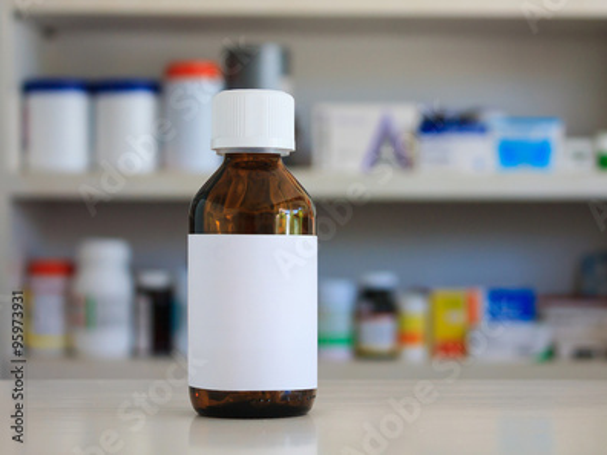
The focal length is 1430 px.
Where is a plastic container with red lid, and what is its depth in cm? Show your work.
Position in the image: (190, 114)
Endpoints: (189, 170), (192, 60)
Apparent size = sqrt((192 - 189)**2 + (170 - 60)**2) = 110 px
True size ~ 9.1 cm
Distance from the camera = focal length * true size / apparent size = 1430 * 9.1 / 110 = 118.3 cm
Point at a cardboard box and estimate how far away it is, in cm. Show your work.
Position in the image: (364, 135)
Endpoints: (313, 140), (414, 130)
Apparent size = sqrt((414 - 313)**2 + (140 - 130)**2) = 101 px
True size ~ 8.3 cm
Distance from the camera = focal length * true size / apparent size = 1430 * 8.3 / 101 = 117.5 cm
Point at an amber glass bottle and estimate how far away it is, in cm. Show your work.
Position in the image: (253, 268)
Endpoints: (250, 91), (253, 415)
Apparent size = sqrt((253 - 250)**2 + (415 - 91)**2) = 324 px
True size ~ 13.8 cm
Distance from the camera = focal length * true size / apparent size = 1430 * 13.8 / 324 = 60.9 cm
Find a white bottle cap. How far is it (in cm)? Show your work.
Position in the image: (253, 121)
Endpoints: (213, 120), (293, 123)
Apparent size = sqrt((293 - 213)**2 + (123 - 120)**2) = 80 px
True size ~ 3.4 cm
Distance from the camera = focal length * true size / apparent size = 1430 * 3.4 / 80 = 60.8 cm
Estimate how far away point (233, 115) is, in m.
0.615
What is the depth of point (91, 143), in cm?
118.7
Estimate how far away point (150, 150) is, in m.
1.172
